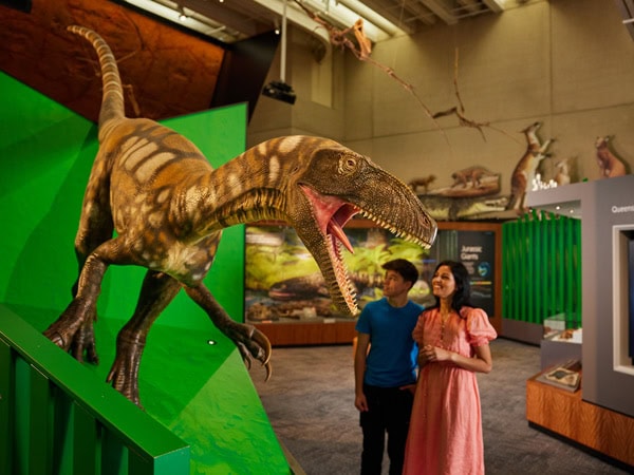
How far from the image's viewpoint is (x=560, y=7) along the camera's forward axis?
34.1ft

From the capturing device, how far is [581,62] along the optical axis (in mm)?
10133

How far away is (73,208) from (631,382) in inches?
159

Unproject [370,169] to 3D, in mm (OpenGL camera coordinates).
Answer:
(107, 137, -1047)

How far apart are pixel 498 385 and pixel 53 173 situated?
5845 millimetres

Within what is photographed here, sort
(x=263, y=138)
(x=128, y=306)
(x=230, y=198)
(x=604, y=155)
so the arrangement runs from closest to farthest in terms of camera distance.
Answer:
1. (x=230, y=198)
2. (x=128, y=306)
3. (x=604, y=155)
4. (x=263, y=138)

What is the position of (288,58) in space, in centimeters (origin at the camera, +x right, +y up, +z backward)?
(-65, 414, -1203)

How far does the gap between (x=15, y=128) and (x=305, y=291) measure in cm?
734

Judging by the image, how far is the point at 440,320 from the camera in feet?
9.23

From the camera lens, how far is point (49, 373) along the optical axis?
1054mm

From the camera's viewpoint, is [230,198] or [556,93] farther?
[556,93]

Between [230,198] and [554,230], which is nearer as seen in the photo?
[230,198]

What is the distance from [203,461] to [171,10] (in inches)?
228

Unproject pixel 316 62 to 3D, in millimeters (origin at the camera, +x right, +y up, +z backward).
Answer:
(-13, 4286, -12766)

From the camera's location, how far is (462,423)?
8.75 ft

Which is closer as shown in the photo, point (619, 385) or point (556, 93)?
point (619, 385)

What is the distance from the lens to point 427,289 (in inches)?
398

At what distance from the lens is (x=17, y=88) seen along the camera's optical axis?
2238 millimetres

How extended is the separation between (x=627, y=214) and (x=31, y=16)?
4.44 metres

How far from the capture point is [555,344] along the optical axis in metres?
5.65

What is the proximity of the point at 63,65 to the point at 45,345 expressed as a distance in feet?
9.88

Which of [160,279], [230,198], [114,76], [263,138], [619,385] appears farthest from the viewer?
[263,138]

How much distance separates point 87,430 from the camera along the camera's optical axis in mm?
958
